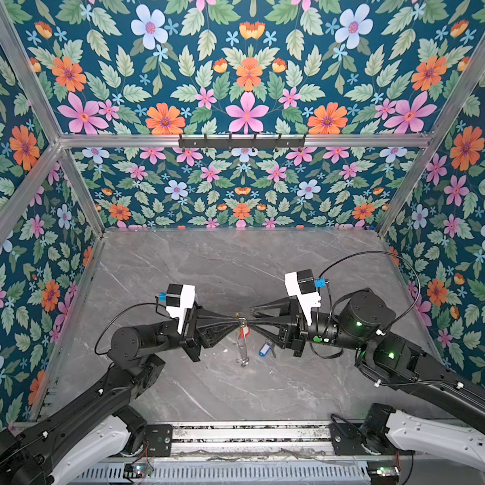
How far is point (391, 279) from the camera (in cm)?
109.5
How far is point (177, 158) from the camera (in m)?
1.021
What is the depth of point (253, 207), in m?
1.187
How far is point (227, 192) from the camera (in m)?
1.133
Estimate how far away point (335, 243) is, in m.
1.198
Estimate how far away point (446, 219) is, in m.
0.916
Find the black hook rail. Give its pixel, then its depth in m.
(255, 143), 0.941 m
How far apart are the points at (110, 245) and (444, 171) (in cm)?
119.4
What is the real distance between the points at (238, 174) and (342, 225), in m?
0.518
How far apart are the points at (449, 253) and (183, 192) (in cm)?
91.0
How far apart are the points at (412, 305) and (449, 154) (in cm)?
51.4
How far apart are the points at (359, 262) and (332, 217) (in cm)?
22.3
